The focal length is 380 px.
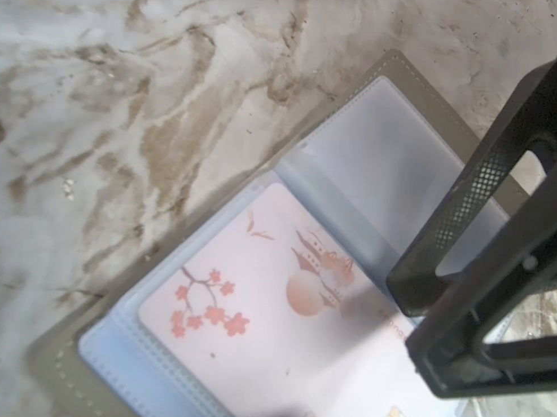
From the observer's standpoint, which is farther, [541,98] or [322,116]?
[322,116]

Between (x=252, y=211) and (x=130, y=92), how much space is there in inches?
2.15

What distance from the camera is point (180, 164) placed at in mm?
126

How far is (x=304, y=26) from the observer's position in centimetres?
16.9

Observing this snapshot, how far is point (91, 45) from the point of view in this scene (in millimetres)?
133

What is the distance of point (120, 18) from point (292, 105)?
63mm

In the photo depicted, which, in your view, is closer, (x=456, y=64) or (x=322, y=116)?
(x=322, y=116)

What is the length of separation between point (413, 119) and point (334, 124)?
0.135 feet

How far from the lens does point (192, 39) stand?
0.147 meters

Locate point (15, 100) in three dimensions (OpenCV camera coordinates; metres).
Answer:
(-0.072, -0.028, 0.118)

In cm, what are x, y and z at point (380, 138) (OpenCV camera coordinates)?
(4.1, -2.6, 15.1)

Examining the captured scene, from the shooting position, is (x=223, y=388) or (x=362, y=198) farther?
(x=362, y=198)

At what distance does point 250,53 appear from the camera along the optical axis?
15.3 cm

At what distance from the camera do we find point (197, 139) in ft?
0.430

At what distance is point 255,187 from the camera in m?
0.122

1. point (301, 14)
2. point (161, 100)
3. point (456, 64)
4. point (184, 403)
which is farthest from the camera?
point (456, 64)

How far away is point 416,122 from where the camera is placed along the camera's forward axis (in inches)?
6.43

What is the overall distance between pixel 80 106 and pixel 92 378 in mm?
74

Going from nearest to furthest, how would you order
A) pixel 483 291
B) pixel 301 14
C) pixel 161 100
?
pixel 483 291, pixel 161 100, pixel 301 14

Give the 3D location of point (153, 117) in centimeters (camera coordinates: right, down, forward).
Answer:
(-3.9, -2.7, 12.9)

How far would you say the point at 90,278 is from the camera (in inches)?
4.13

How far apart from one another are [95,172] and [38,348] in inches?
1.82

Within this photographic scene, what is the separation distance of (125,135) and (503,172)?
113mm
